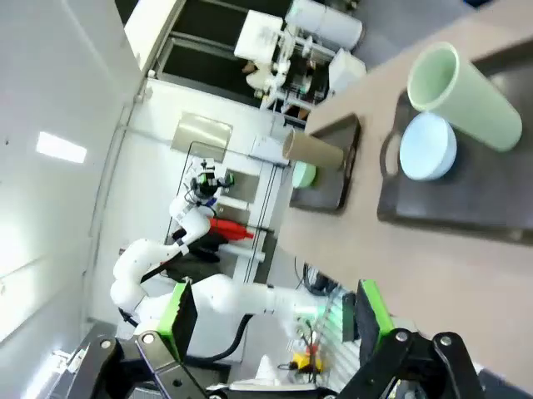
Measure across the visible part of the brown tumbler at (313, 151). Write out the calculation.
Real size ≈ 7.0 cm
Edge pixels: (310, 163), (317, 138)
Apparent size = √((317 - 310)² + (163 - 138)²) = 26 px
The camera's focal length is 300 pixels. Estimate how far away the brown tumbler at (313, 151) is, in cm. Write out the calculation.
Depth = focal length × real size / apparent size = 300 × 7.0 / 26 = 80.8 cm
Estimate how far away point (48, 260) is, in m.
2.51
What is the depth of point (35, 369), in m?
2.16
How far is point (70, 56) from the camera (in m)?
1.91
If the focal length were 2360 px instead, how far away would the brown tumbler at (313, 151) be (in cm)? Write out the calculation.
Depth = focal length × real size / apparent size = 2360 × 7.0 / 26 = 635.4 cm
